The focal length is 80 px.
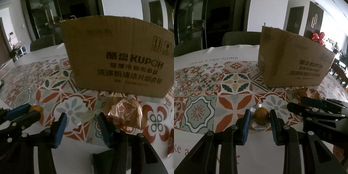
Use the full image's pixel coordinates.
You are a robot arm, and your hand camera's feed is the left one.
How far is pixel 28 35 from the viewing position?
123.2cm

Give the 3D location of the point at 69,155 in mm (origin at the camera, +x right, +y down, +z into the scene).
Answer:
(-27, 110, 96)

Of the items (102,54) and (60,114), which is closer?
(102,54)

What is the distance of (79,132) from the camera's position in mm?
126

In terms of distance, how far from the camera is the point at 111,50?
0.355 ft

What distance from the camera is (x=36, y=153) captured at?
3.72 inches

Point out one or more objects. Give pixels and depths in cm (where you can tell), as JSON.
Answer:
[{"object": "copper-foil wrapped snack", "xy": [125, 111], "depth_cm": 10.7}, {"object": "red packet", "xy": [173, 142]}, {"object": "brown cardboard box", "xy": [121, 56], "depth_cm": 11.0}]

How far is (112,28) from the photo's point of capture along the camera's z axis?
83 millimetres

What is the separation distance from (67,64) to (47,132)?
0.894 feet

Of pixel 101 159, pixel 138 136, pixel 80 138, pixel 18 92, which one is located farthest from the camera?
pixel 18 92

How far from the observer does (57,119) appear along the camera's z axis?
0.482ft

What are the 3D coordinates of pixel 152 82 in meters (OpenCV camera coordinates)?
(0.128, -0.011, 0.123)

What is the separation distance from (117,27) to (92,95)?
141mm

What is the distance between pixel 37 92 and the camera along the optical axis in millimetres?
211

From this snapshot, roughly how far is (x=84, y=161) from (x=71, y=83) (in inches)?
7.20

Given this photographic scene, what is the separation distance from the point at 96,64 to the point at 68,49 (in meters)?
0.05

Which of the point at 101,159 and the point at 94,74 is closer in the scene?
the point at 101,159

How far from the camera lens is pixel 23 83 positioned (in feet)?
0.86
